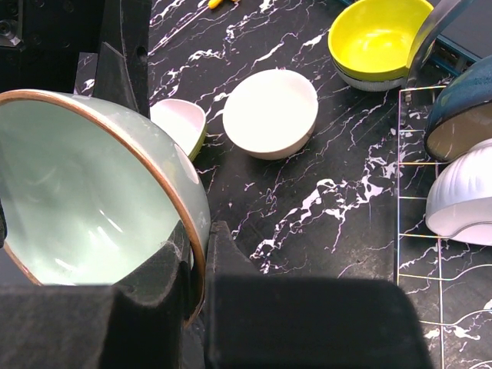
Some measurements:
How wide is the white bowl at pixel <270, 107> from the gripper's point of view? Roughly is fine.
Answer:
My estimate is 11 centimetres.
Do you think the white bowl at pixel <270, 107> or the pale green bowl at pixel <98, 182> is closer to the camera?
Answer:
The pale green bowl.
